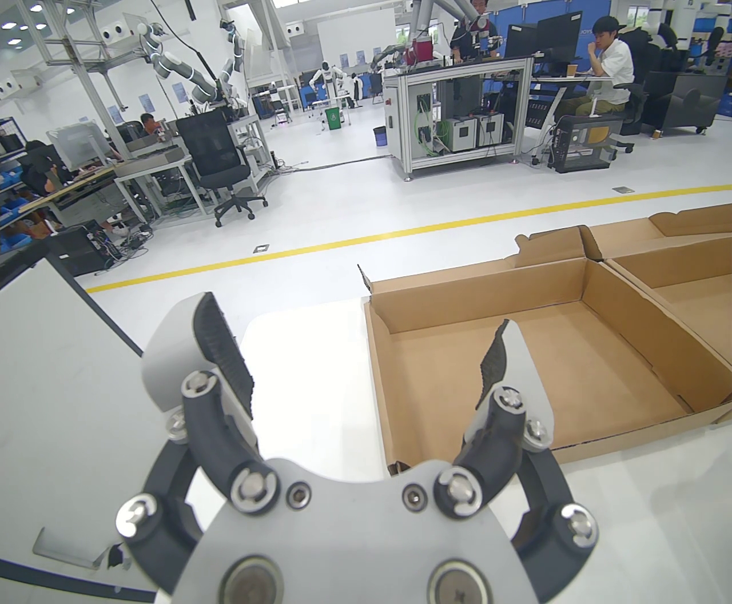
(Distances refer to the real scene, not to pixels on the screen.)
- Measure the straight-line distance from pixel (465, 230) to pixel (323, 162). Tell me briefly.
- Close to 9 feet.
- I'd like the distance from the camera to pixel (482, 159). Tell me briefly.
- Roughly 10 feet from the viewpoint.
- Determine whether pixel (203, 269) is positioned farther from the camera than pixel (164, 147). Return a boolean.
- false
